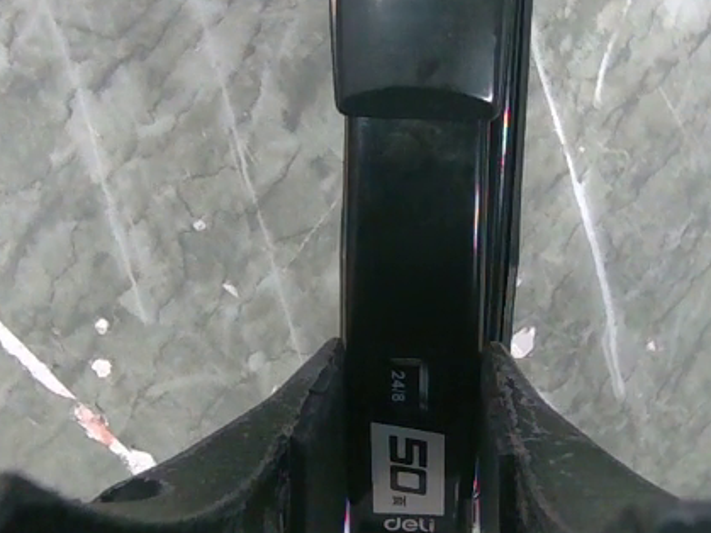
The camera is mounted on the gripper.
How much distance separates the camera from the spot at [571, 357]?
Around 0.183 m.
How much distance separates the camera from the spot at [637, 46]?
Around 0.183 m.
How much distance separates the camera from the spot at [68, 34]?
Around 0.156 m.
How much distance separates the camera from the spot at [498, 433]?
Around 0.094 m.
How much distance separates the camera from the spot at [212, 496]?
Around 0.074 m.
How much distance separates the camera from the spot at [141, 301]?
Around 0.162 m.
